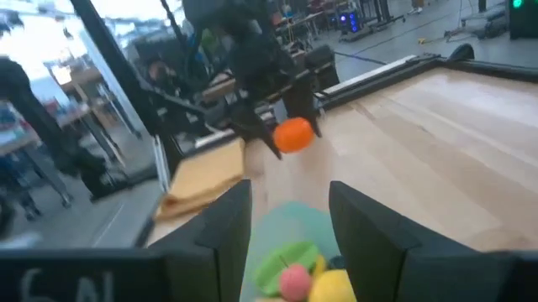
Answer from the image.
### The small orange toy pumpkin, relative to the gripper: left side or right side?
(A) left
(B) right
B

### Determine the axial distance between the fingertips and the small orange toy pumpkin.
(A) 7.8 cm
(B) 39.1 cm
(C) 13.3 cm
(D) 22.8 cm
D

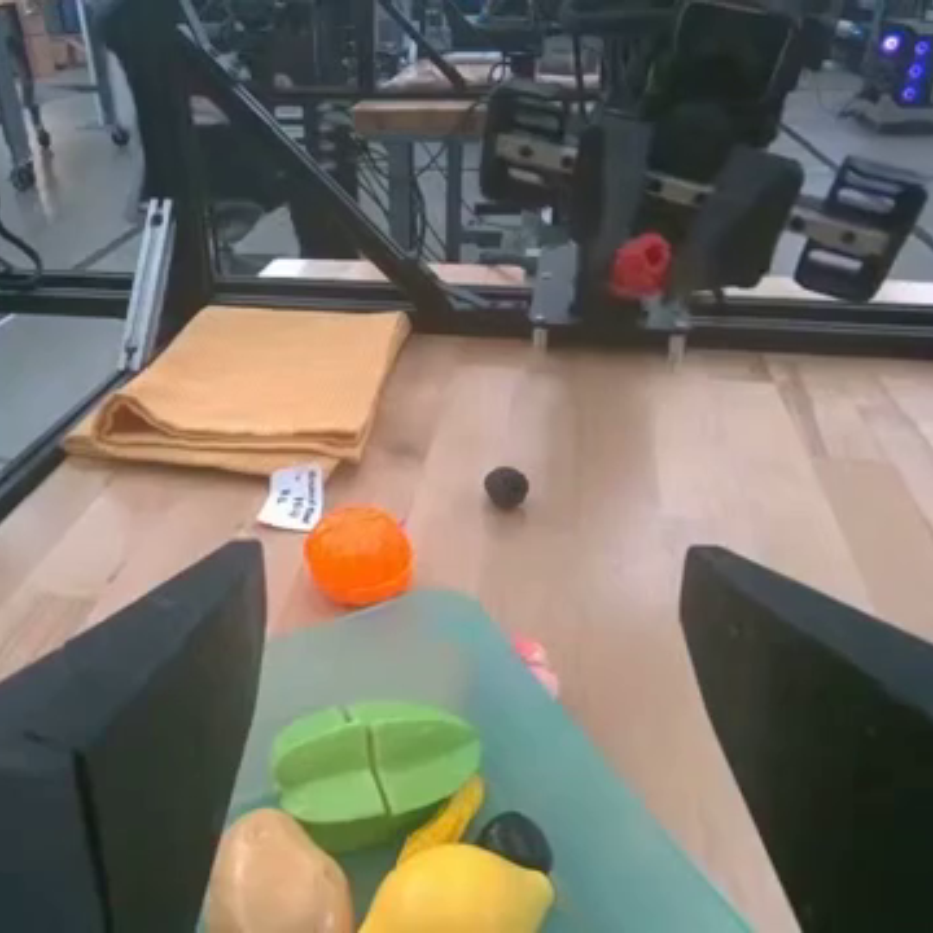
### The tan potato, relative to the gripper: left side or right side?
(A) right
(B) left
B

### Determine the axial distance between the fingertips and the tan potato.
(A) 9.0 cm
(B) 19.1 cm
A

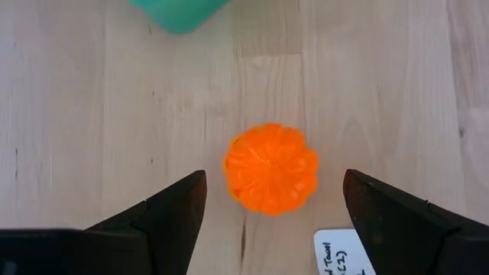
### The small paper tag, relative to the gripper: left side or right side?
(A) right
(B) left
A

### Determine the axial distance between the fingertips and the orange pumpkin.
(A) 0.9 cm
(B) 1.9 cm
B

